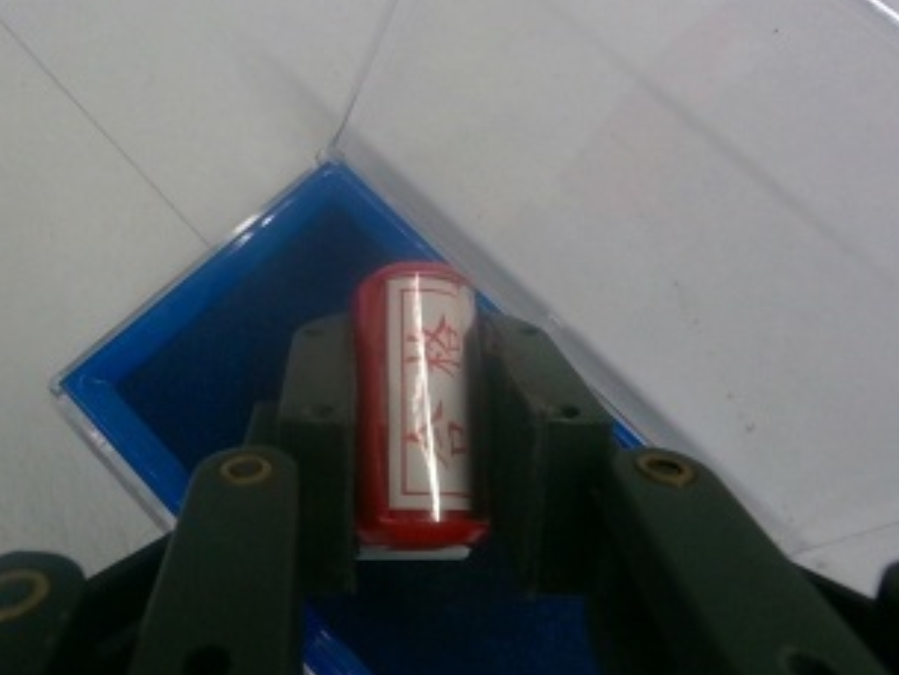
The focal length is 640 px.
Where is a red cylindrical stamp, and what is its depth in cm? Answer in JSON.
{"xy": [414, 310], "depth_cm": 10.1}
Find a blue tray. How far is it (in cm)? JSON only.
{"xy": [434, 626], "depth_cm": 12.8}
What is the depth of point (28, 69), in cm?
17.6
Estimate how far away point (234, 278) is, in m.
0.146
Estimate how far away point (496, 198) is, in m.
0.174
